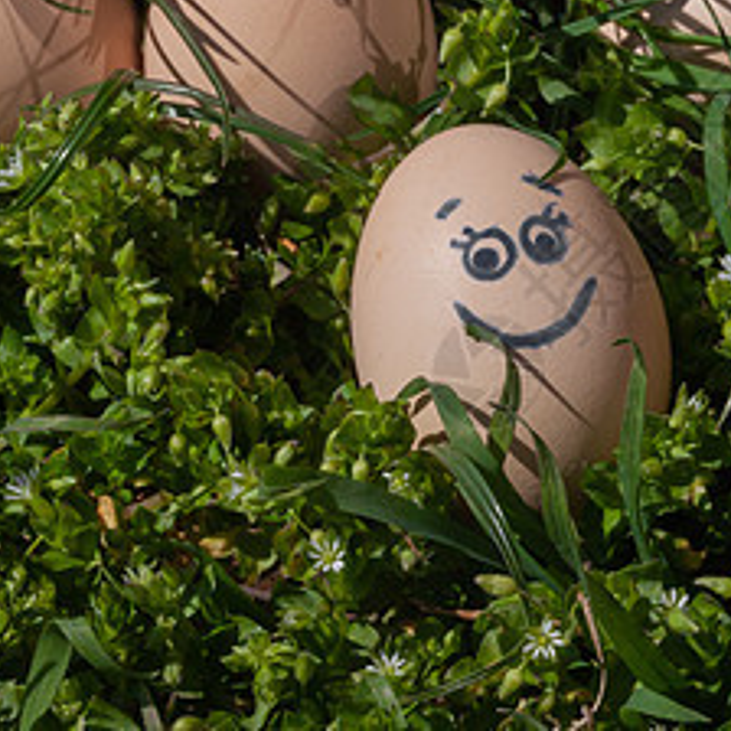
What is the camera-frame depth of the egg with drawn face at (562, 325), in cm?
58.2
